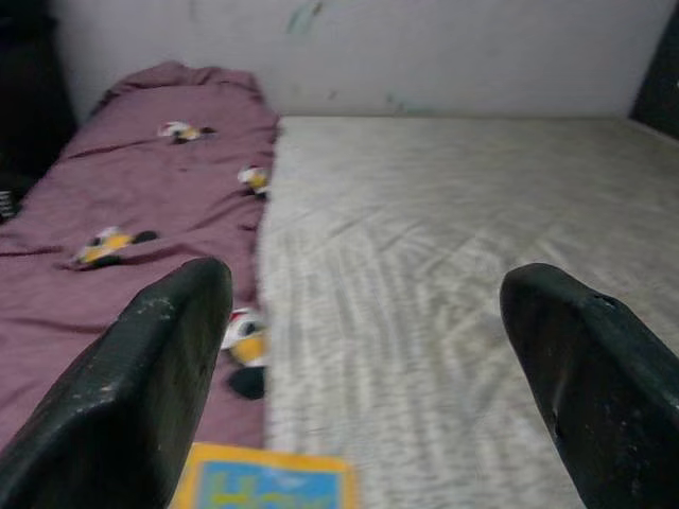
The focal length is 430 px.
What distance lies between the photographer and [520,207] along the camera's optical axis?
891mm

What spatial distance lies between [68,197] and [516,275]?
0.903 metres

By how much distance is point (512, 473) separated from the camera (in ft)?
1.399

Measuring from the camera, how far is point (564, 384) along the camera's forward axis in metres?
0.076

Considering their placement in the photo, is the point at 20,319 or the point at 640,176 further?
the point at 640,176

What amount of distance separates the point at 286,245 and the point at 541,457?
18.88 inches

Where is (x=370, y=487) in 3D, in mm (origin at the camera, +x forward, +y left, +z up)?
(412, -28, -221)

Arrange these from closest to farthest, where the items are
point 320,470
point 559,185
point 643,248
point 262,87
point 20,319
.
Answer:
1. point 320,470
2. point 20,319
3. point 643,248
4. point 559,185
5. point 262,87

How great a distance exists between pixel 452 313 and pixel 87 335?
47.4cm

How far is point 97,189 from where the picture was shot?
2.732 ft

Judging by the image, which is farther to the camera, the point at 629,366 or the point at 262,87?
the point at 262,87

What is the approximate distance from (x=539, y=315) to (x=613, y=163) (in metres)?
1.244

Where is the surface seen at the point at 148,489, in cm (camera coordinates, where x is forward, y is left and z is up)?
(6.5, 2.9, -3.5)

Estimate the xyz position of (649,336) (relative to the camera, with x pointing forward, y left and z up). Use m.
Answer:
(0.066, -0.047, -0.012)

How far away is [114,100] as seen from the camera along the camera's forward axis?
111.0 centimetres

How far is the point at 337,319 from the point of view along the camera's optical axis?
1.962ft

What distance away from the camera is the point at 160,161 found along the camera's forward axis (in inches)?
36.16

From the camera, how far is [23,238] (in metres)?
0.696

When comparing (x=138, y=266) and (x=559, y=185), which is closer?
(x=138, y=266)

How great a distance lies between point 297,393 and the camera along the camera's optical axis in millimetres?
496

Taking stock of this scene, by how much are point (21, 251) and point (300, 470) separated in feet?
1.843

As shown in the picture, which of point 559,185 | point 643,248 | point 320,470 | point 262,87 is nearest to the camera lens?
point 320,470

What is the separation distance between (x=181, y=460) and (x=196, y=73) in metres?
1.288
